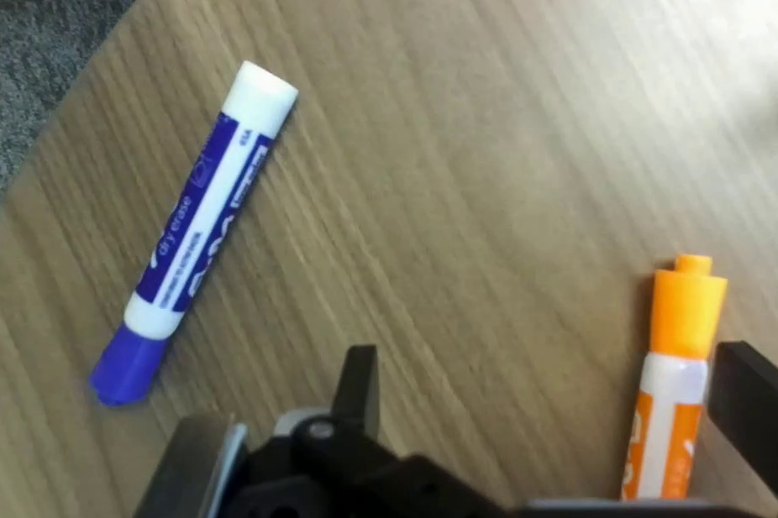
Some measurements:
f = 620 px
1. The marker at pixel (260, 99) — how long is it?
119 millimeters
